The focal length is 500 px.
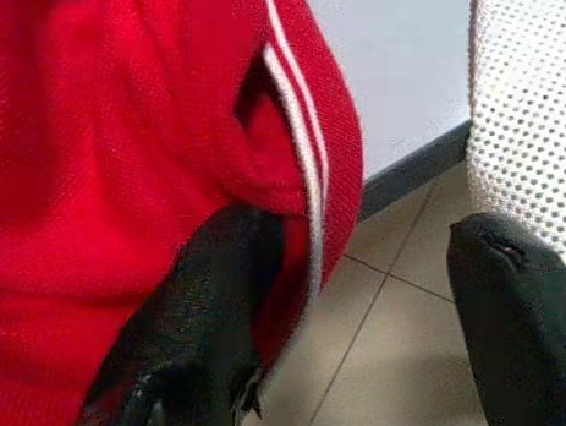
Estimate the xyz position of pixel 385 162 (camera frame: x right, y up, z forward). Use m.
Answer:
(0.026, 0.013, 0.122)

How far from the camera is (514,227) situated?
0.085 metres

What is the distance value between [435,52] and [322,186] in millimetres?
74

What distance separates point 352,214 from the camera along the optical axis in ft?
0.339

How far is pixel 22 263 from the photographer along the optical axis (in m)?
0.102

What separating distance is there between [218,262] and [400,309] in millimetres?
846

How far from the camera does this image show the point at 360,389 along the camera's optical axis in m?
0.832

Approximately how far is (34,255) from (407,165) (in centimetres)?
9.0

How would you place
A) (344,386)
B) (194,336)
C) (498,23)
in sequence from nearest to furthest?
(194,336) < (498,23) < (344,386)

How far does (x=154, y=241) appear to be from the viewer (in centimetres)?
10.6

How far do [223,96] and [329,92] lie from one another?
0.023m

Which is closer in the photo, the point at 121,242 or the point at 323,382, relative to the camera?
the point at 121,242

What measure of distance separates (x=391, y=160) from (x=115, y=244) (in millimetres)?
68

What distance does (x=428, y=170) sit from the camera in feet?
0.459

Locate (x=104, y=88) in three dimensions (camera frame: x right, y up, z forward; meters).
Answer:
(-0.041, 0.029, 0.114)

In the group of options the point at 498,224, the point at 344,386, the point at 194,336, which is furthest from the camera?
the point at 344,386

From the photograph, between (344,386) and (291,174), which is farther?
(344,386)

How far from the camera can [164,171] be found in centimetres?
10.7

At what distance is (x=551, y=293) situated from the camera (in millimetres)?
67

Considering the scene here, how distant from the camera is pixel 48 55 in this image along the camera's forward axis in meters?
0.110

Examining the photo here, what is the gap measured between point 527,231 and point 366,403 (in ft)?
2.651

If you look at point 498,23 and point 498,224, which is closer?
point 498,224

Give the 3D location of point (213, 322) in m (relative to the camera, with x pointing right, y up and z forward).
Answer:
(-0.009, -0.014, 0.066)
